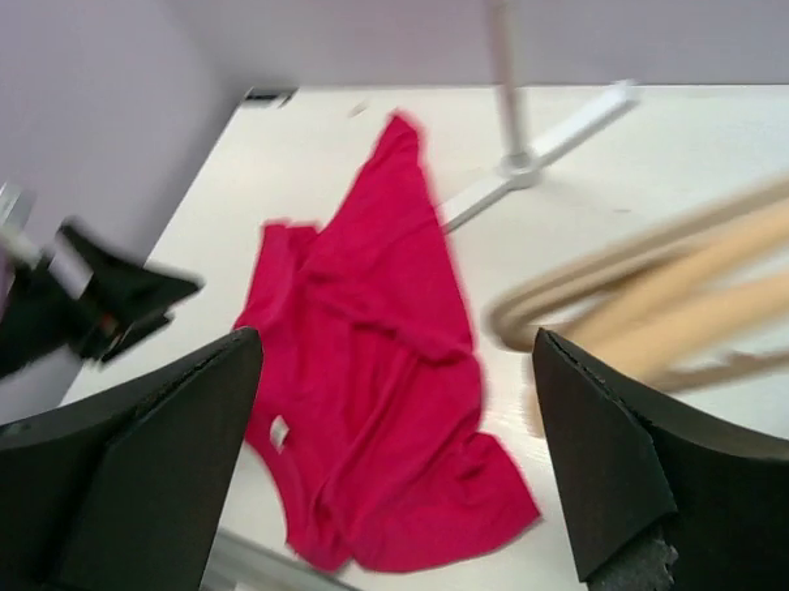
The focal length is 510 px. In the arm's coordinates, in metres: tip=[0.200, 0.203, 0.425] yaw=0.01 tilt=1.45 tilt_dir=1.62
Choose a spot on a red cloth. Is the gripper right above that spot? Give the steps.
Red cloth: pixel (393, 483)
Where the gripper would land: (543, 522)
Gap right in the picture ~ -0.144 m
Gap up in the picture ~ 0.038 m
Picture right, in the arm's axes = (cos(yaw), sin(yaw)) = (cos(0.01), sin(0.01)) = (1.000, 0.010)
Picture up, in the arm's axes = (-sin(yaw), cos(yaw)) = (-0.010, 1.000)
Move = gap right * picture right + gap up * picture up = -0.144 * (1.000, 0.010) + 0.038 * (-0.010, 1.000) = (-0.144, 0.037) m
New position = tip + move = (0.200, 0.203) + (-0.144, 0.037) = (0.056, 0.240) m
Distance to move = sqrt((-0.144)**2 + 0.037**2) = 0.149 m
Lined up (within 0.02 m)? 0.149 >= 0.02, so no
